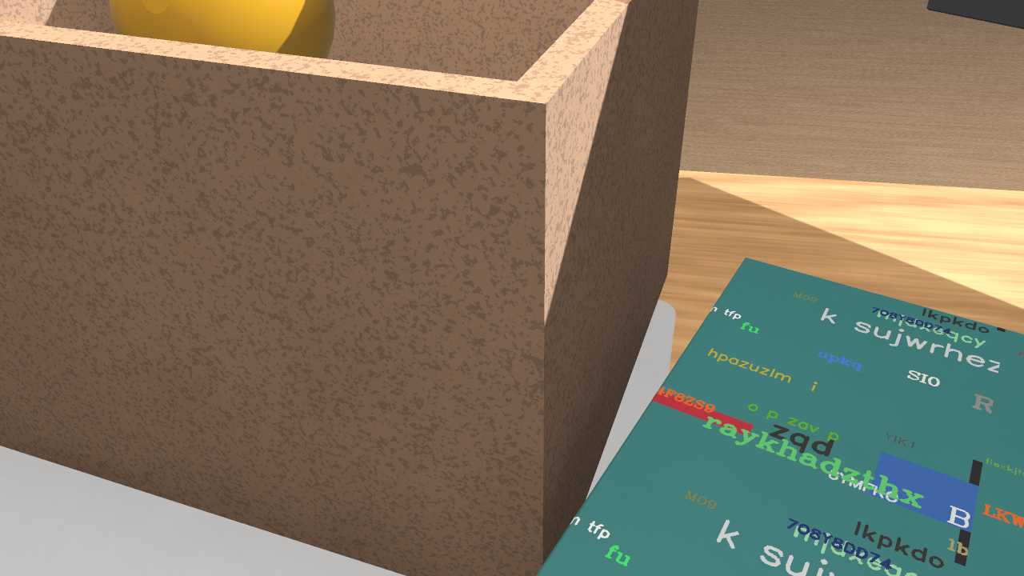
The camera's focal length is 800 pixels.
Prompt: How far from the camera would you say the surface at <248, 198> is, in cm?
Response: 19.3 cm

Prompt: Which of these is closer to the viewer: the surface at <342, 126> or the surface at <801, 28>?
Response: The surface at <342, 126>

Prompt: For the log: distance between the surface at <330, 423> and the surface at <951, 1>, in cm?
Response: 37.5 cm

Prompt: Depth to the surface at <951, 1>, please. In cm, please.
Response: 40.7 cm

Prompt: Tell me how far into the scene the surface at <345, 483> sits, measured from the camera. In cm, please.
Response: 24.7 cm

